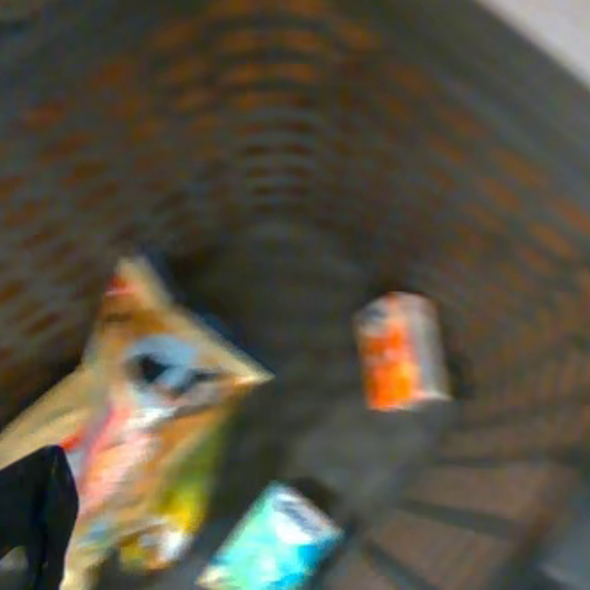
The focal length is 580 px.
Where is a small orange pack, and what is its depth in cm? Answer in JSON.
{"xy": [398, 350], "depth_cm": 42.2}
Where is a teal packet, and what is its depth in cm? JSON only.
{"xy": [267, 537], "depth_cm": 37.9}
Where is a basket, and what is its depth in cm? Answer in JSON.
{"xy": [324, 128], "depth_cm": 38.8}
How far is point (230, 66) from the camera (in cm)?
31.0
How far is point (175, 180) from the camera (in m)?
0.349
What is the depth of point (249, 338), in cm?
45.2
